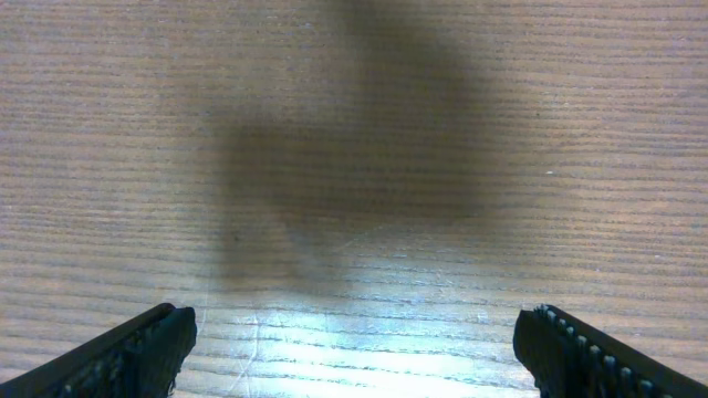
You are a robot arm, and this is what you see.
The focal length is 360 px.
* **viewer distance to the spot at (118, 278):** 15.2 cm
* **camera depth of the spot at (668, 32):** 15.3 cm
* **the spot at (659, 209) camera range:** 15.2 cm
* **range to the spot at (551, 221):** 15.2 cm
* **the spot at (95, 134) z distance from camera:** 15.2 cm
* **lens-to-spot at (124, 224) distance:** 15.2 cm
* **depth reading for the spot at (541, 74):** 15.3 cm
